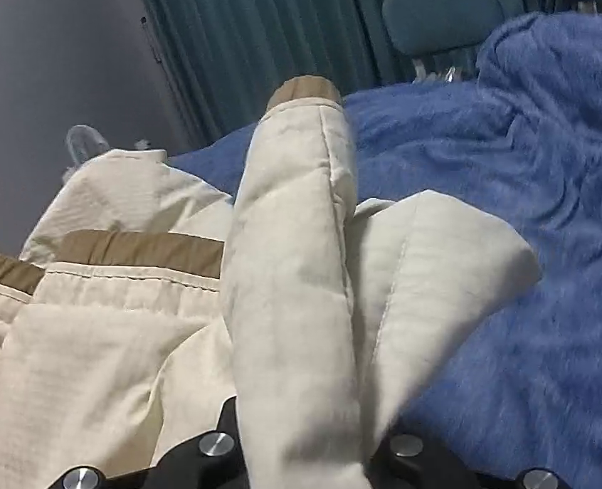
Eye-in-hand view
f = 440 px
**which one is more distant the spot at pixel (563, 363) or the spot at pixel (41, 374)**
The spot at pixel (563, 363).

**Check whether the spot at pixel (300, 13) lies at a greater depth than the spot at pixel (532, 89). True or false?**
True.

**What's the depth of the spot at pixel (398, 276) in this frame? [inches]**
4.0 in.

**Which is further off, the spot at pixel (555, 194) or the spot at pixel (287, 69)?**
The spot at pixel (287, 69).

